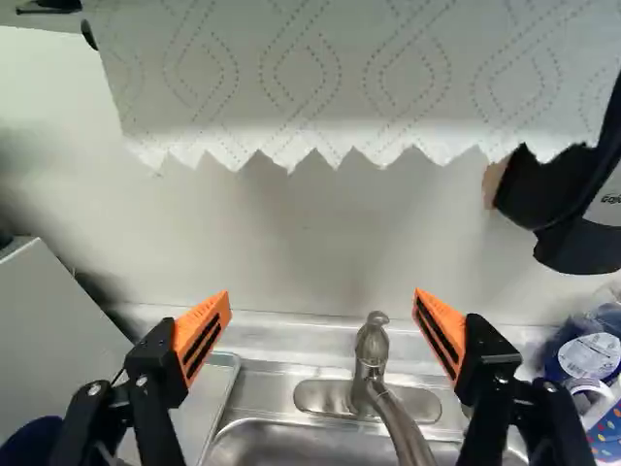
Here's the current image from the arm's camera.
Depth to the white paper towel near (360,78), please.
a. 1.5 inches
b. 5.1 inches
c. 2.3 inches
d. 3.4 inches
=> d. 3.4 inches
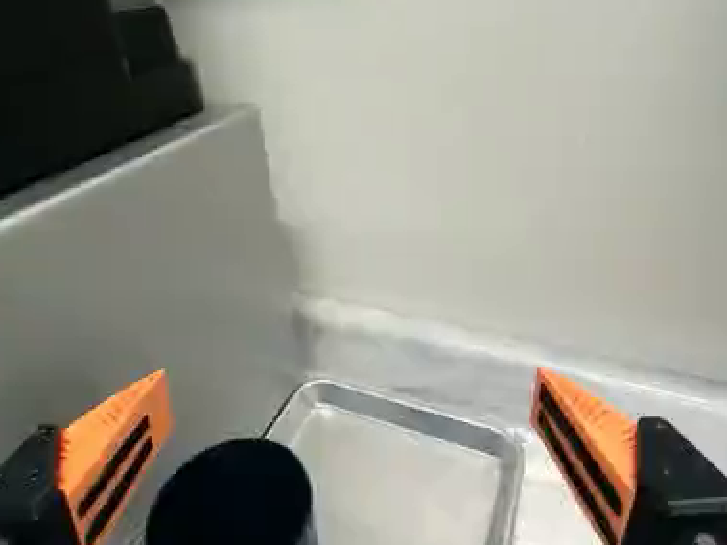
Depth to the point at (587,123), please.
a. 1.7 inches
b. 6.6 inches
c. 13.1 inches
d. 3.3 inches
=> c. 13.1 inches
